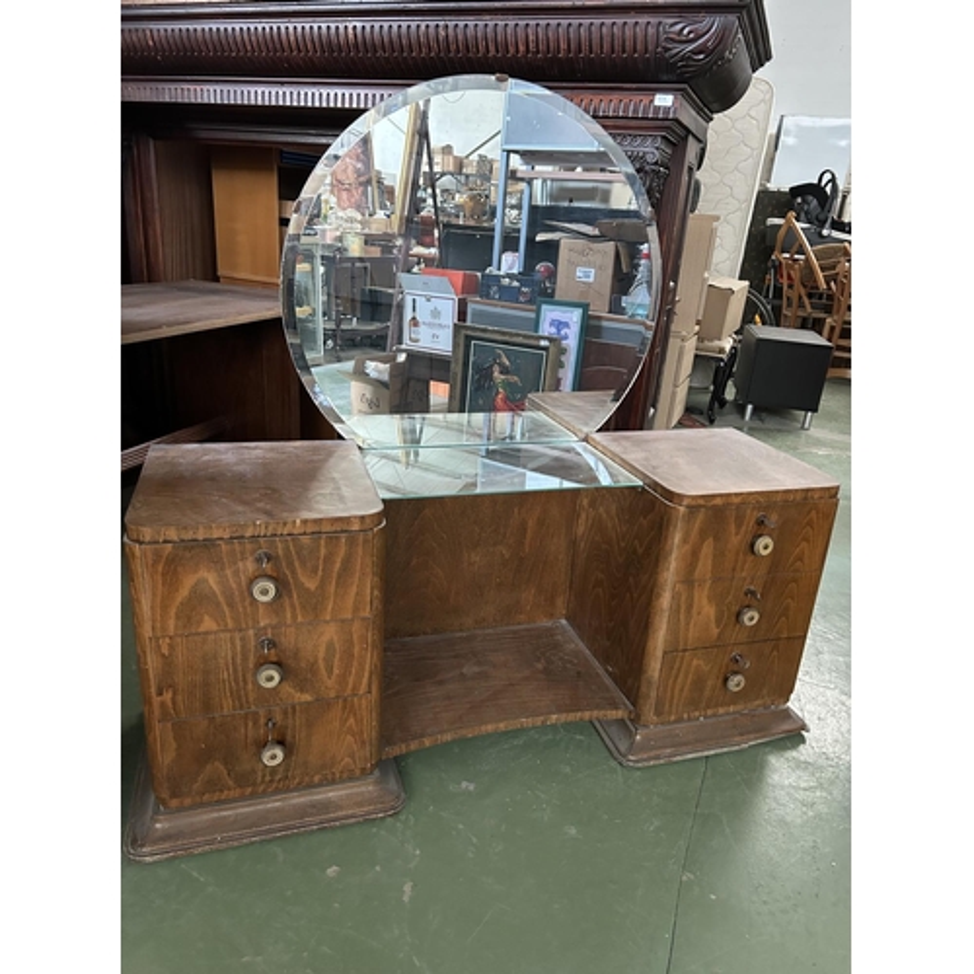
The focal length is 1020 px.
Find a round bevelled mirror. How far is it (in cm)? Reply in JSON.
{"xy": [472, 263], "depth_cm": 210.6}
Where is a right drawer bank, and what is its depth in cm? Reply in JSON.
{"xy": [717, 593], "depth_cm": 206.7}
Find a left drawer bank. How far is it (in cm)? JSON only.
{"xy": [258, 643], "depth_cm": 177.8}
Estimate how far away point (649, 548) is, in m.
2.063
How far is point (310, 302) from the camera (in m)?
2.050
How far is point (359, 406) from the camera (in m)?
2.153
